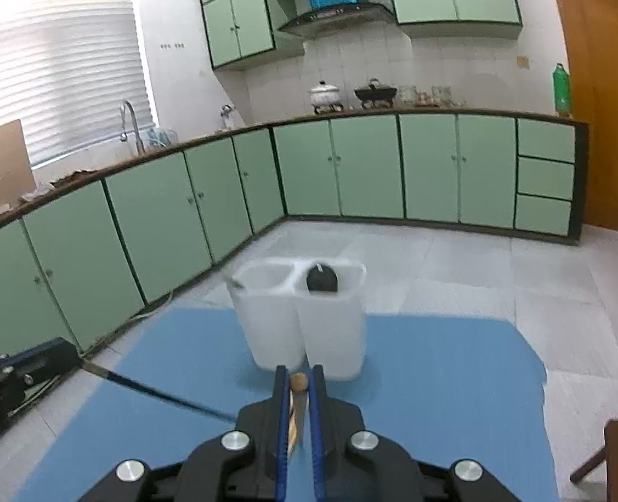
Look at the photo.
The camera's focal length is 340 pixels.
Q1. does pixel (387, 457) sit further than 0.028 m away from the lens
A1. Yes

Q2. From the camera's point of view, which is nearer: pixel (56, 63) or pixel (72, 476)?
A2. pixel (72, 476)

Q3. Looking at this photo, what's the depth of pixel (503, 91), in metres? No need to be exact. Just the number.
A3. 1.90

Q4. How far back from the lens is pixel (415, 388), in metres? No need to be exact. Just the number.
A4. 0.35

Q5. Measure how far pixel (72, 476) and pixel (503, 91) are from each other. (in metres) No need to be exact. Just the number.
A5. 2.73

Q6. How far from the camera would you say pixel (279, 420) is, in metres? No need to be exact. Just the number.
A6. 0.08

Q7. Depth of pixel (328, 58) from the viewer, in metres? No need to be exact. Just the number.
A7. 2.42

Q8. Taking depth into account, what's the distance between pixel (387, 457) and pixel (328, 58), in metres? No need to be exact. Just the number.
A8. 2.87

